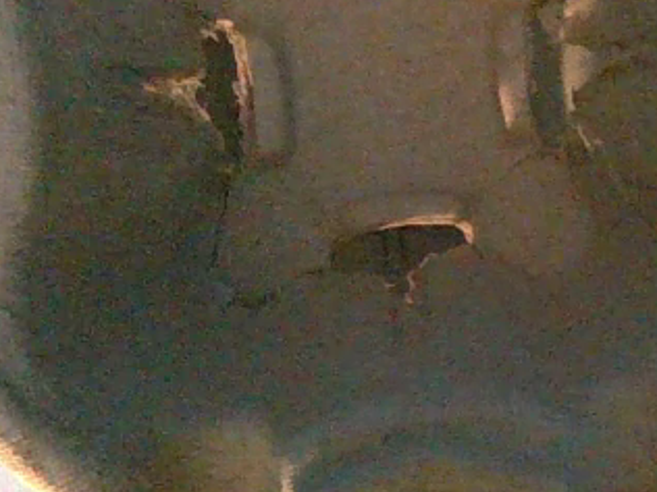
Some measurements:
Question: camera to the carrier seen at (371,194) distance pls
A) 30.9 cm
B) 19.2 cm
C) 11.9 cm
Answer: C

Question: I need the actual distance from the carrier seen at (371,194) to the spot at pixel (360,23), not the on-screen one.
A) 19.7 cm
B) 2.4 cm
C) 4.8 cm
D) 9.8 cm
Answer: B

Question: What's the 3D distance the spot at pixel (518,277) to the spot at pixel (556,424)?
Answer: 2.6 cm

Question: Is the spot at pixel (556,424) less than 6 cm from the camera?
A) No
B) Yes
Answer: A

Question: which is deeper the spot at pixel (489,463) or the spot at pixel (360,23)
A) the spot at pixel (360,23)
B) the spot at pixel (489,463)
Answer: A

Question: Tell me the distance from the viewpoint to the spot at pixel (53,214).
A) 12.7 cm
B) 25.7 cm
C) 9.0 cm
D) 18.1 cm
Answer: C

